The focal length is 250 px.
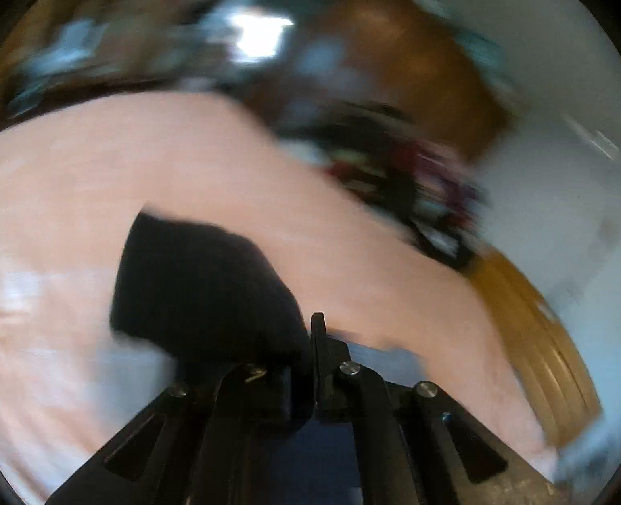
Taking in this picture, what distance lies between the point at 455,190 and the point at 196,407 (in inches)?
69.76

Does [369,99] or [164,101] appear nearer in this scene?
[164,101]

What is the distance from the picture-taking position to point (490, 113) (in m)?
1.412

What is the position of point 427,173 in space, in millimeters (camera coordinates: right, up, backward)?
(708, 476, -1332)

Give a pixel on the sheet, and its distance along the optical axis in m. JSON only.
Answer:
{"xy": [106, 157], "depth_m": 0.219}

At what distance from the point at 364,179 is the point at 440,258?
65.3cm

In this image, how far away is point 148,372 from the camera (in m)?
0.136

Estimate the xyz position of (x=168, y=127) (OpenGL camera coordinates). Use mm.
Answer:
(-270, 241, -376)

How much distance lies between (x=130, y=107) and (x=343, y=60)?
1621mm

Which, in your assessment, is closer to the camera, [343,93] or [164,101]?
[164,101]

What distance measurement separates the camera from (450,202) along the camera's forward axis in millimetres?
1446

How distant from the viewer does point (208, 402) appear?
2.60 inches

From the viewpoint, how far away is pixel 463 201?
4.757 feet

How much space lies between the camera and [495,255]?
1.362m

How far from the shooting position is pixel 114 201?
0.200 meters

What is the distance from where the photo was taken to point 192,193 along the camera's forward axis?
31.4cm

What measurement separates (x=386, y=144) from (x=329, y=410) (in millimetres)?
1455

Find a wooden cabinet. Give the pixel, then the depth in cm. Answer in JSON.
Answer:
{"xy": [422, 88], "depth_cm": 140.8}

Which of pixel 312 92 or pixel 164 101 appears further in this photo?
pixel 312 92
